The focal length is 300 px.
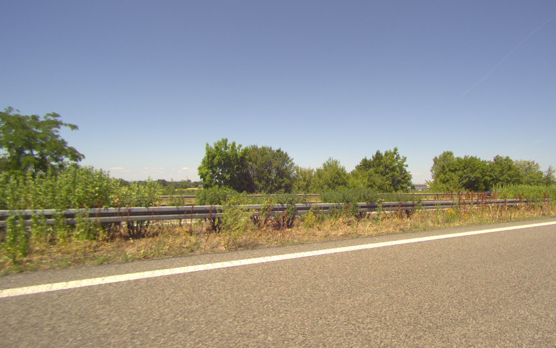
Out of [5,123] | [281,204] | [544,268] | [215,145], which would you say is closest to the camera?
[544,268]

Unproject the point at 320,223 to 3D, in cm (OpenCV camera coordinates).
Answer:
(112, 126, 796)

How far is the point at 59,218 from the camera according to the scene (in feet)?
20.0

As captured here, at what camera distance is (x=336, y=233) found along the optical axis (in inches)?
312

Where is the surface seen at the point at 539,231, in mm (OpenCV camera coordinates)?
(7748, 1641, 8740)

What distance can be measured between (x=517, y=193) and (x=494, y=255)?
1174 cm

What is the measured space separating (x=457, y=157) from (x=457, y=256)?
61.4 metres

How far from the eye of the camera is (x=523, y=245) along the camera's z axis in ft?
22.5

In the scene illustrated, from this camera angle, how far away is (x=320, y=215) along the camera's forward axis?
8.92 meters

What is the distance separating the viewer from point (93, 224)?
604 centimetres

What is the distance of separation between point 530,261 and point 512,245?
154cm

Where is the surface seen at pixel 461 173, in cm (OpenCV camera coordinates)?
(3487, -14, 5652)

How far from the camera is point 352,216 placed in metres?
9.34

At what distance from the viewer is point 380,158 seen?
157ft

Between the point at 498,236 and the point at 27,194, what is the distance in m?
11.2

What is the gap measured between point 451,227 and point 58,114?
31.0 metres

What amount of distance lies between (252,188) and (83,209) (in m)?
28.1

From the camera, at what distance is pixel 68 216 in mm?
6235

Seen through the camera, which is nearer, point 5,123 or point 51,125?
point 5,123

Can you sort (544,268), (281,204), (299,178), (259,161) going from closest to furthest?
(544,268) → (281,204) → (259,161) → (299,178)

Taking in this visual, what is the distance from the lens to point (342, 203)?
9730 millimetres

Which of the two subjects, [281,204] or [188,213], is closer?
[188,213]

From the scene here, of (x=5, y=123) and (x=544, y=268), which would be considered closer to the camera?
(x=544, y=268)
